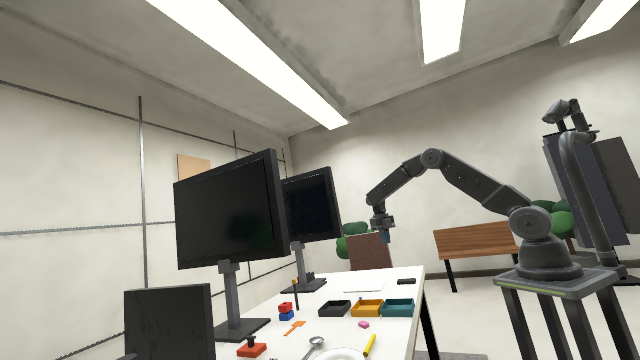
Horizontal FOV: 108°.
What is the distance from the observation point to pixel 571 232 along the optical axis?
2.72 m

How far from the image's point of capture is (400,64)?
3.38 m

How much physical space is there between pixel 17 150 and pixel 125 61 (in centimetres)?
131.7

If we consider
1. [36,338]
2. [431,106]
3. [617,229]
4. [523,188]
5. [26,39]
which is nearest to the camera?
[36,338]

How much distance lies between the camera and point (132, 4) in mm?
1943

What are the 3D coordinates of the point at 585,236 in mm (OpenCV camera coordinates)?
(2870, 611, 2532)

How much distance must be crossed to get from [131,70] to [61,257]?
6.395 feet

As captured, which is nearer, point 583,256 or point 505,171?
point 583,256

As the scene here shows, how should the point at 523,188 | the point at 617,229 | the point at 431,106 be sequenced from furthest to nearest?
the point at 431,106 > the point at 523,188 > the point at 617,229

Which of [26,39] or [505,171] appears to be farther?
[505,171]

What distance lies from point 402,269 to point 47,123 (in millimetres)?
2968

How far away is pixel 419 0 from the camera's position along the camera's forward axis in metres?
2.01

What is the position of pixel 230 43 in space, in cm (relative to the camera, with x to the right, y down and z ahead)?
(-78.8, -120.2, 206.3)

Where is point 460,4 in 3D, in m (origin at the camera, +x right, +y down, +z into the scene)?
(1.251, -1.563, 2.085)

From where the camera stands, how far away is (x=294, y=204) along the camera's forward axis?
1.66 m

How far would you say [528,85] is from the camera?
3.45 metres

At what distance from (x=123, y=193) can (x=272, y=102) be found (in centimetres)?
234.6

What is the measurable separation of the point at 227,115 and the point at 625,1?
486.5 centimetres

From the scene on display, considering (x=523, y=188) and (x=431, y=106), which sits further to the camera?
(x=431, y=106)

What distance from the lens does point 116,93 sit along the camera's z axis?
93.25 inches

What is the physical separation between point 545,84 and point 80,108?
5564mm

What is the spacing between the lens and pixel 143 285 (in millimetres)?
2184

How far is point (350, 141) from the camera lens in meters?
4.60
